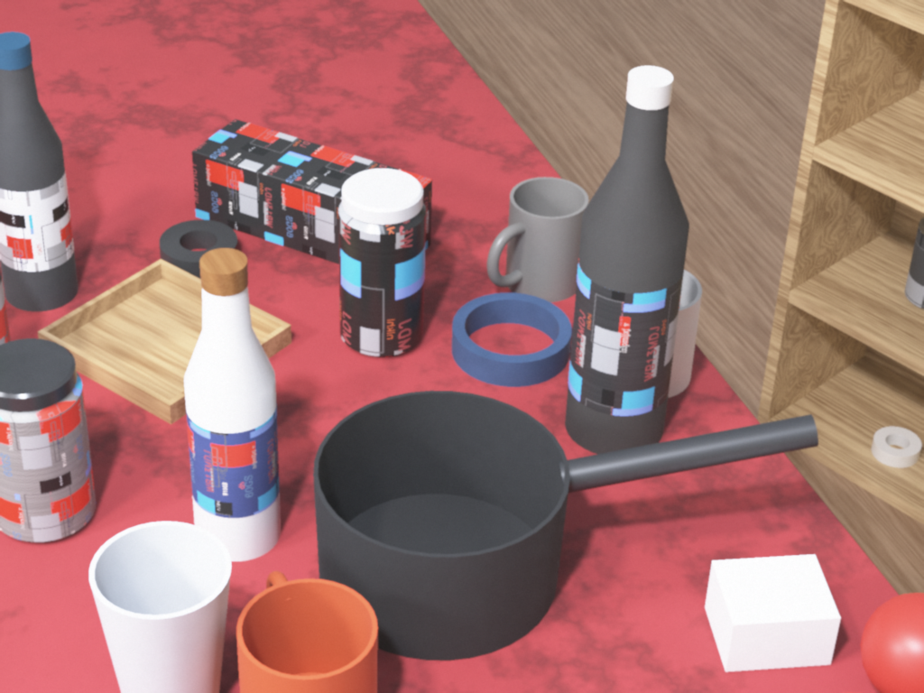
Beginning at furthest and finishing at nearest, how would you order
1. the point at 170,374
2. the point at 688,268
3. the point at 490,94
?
the point at 688,268 → the point at 490,94 → the point at 170,374

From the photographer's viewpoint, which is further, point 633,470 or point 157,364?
point 157,364

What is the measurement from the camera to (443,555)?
1.148 m

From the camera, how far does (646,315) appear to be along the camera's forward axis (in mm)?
1303

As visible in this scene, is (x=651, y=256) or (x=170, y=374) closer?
(x=651, y=256)

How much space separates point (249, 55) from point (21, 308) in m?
0.478

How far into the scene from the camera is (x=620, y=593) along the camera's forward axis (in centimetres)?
126.2

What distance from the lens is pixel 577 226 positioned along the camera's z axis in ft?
4.938

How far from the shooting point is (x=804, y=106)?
10.575ft

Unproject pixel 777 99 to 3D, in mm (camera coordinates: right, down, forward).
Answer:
(557, -436, 3241)

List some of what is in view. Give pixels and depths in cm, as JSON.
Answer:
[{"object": "bottle", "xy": [32, 190], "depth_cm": 143.8}]

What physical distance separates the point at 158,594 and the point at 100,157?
653mm

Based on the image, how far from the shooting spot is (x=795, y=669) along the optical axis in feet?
3.970

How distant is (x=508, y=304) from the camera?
1.502 metres

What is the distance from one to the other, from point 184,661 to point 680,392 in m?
0.506

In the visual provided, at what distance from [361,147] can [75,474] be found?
0.575m

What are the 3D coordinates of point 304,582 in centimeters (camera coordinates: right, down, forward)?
(-9.8, 14.7, 114.0)

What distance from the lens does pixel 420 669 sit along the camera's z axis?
1.199 metres
